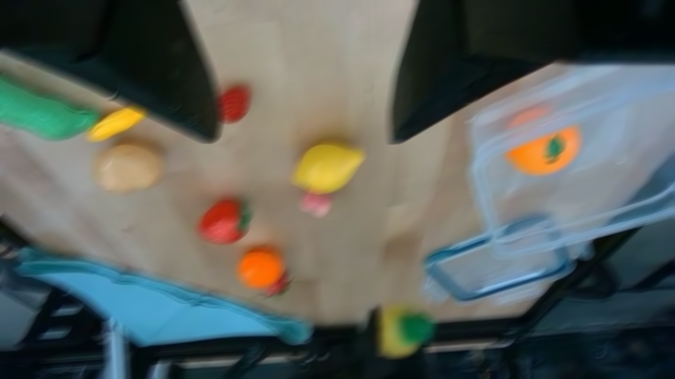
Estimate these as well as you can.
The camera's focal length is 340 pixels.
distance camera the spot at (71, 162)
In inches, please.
12.4

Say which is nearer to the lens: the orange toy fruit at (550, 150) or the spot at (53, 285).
orange toy fruit at (550, 150)

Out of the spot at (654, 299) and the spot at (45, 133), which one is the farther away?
spot at (654, 299)

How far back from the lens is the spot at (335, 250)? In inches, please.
17.5

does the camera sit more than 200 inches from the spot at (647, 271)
no

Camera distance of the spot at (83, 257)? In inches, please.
17.0

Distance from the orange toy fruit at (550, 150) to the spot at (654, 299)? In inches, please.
140.6

